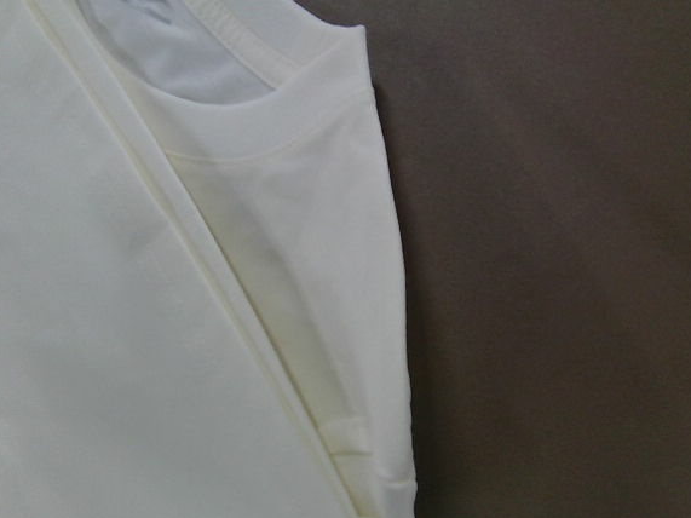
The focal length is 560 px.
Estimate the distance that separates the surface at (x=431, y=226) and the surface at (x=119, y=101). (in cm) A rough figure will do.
13 centimeters.
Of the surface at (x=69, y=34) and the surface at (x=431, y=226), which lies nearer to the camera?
The surface at (x=431, y=226).
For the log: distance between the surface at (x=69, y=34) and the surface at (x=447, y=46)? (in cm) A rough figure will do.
15 centimeters.
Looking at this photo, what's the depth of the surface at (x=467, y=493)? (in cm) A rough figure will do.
18 centimeters.
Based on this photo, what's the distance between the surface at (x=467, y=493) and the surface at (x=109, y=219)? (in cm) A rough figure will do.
17 centimeters.
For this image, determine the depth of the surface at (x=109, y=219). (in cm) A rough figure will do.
22 centimeters.
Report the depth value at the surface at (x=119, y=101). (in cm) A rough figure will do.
22 centimeters.
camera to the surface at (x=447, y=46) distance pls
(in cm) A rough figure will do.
20 centimeters.
